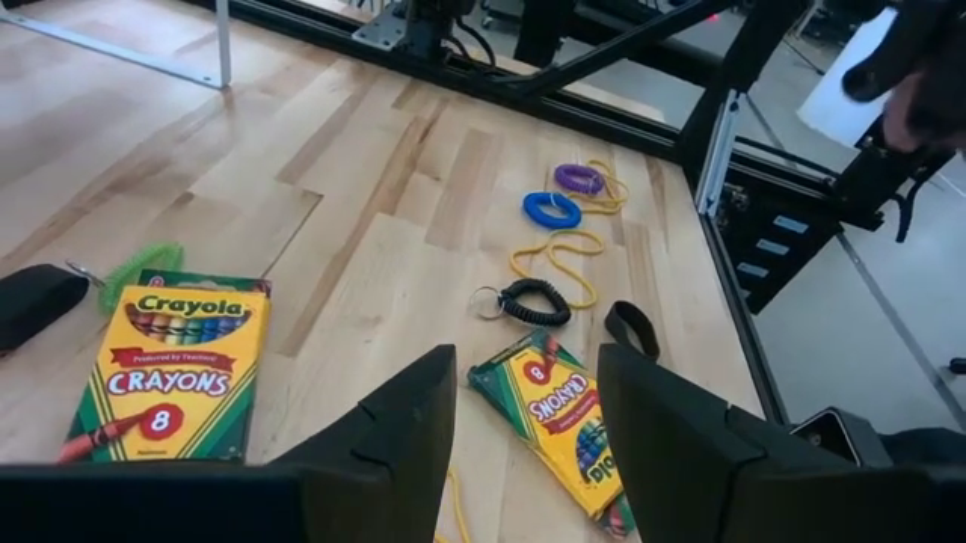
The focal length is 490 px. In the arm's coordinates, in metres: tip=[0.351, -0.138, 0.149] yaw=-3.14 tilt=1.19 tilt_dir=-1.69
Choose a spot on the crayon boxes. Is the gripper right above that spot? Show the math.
Crayon boxes: at (172, 362)
Going straight down, the gripper lands: below the image
Offset right in the image ≈ -0.130 m
Offset up in the image ≈ 0.081 m
Image right, in the arm's axes = (cos(yaw), sin(yaw)) = (cos(-3.14), sin(-3.14)) = (-1.000, -0.002)
Image up, in the arm's axes = (-sin(yaw), cos(yaw)) = (0.002, -1.000)
Move = offset right × image right + offset up × image up = -0.130 × (-1.000, -0.002) + 0.081 × (0.002, -1.000) = (0.130, -0.081) m
New position = tip + move = (0.351, -0.138) + (0.130, -0.081) = (0.481, -0.219) m
Length of the move = √(0.130² + (-0.081)²) = 0.153 m
Lined up (within 0.02 m)? 0.153 ≥ 0.02, so no
